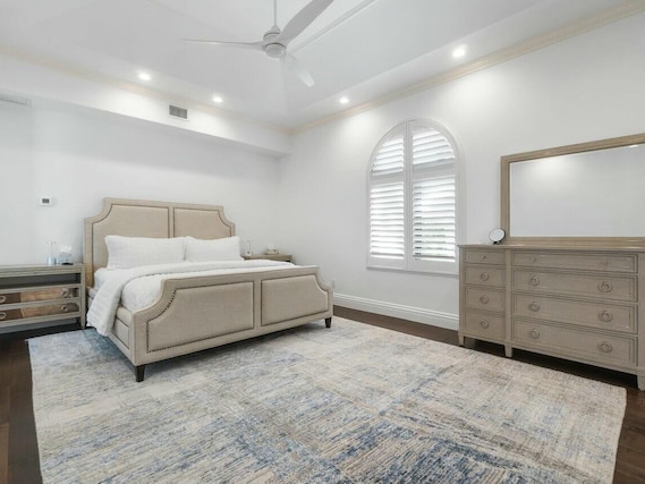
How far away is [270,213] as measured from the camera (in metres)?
6.06

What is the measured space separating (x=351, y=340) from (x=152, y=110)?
387cm

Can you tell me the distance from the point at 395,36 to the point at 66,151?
13.5 feet

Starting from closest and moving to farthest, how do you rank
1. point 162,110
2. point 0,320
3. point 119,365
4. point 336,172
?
point 119,365 → point 0,320 → point 162,110 → point 336,172

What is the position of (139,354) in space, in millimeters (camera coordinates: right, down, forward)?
(-1358, 835, 2379)

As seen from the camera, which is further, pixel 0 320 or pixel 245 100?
pixel 245 100

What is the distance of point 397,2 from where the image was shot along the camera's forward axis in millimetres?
3078

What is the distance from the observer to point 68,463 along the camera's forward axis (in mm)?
1515

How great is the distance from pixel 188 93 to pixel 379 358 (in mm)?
4059

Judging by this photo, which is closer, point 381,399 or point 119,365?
point 381,399

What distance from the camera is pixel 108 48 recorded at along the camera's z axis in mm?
3307

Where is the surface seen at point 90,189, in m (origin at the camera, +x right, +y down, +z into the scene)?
(-3.03, -0.68, 4.15)

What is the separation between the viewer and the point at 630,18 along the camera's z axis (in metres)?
2.76

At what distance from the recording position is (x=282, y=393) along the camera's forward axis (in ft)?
7.31

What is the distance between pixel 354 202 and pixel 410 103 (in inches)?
59.9

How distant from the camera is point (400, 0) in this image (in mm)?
3050

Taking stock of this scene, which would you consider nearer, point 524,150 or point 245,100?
point 524,150

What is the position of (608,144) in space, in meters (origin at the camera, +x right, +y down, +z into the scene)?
(2.44, -0.83, 2.83)

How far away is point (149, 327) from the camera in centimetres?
244

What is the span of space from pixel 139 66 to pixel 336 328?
371cm

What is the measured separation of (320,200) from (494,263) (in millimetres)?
3015

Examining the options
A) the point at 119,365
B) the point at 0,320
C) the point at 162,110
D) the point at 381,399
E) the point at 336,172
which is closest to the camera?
the point at 381,399

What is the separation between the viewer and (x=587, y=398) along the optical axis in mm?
2228
